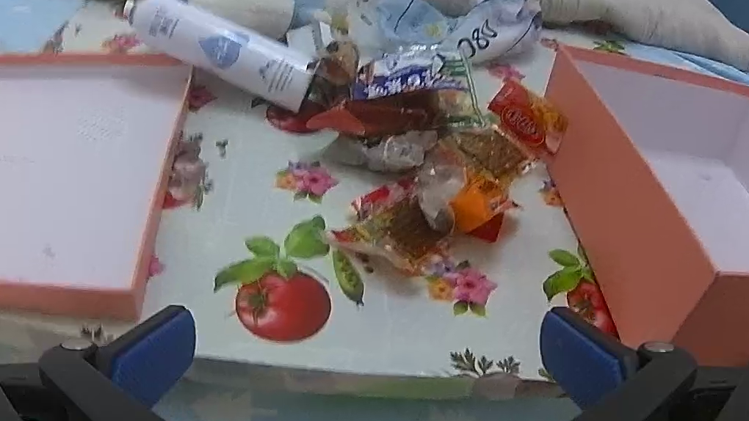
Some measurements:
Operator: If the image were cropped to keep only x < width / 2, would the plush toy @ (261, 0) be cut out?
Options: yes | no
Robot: no
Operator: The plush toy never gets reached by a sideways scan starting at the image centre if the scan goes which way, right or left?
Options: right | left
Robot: right
